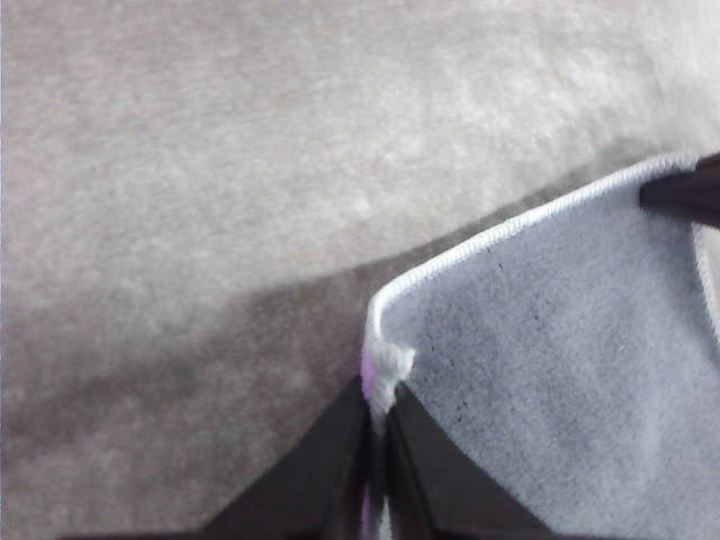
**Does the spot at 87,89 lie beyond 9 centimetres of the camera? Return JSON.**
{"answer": true}

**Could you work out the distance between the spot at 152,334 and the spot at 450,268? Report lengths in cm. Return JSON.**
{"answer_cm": 9.8}

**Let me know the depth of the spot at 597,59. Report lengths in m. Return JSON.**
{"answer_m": 0.270}

